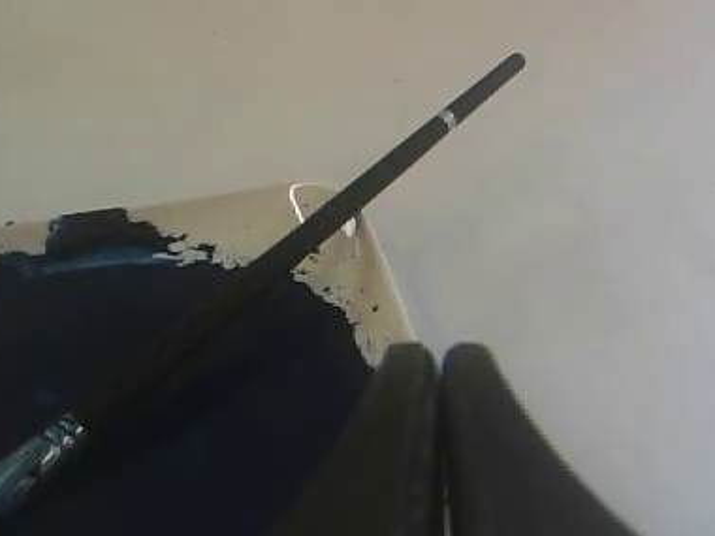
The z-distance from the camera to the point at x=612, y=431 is 32 cm.
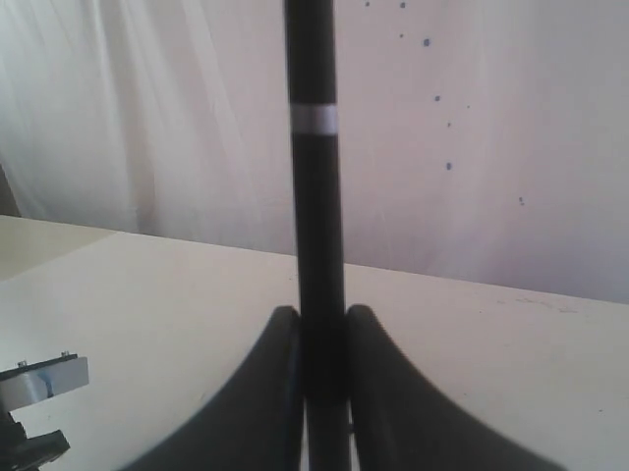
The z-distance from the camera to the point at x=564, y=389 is 47 cm.
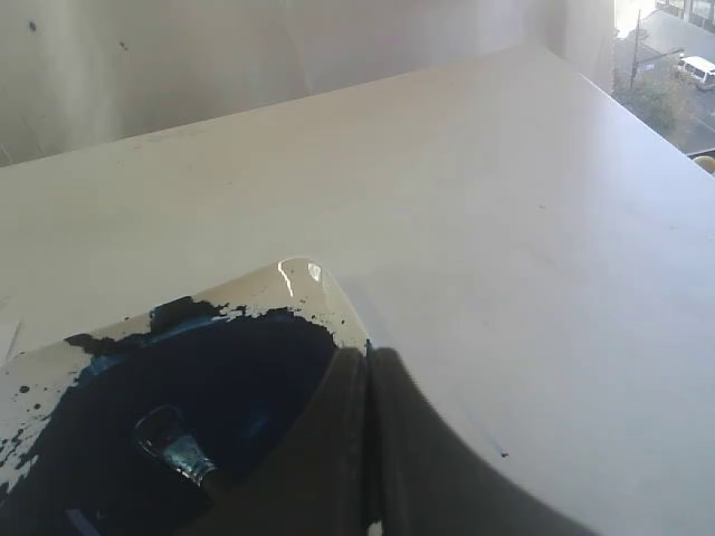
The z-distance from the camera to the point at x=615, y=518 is 23 cm.
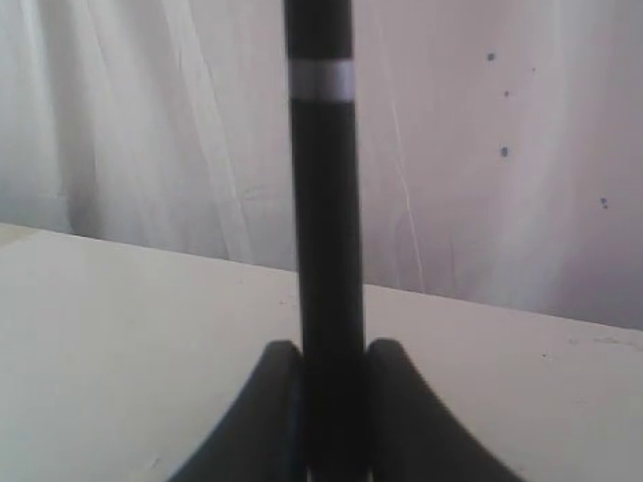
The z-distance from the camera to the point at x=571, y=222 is 71 cm.
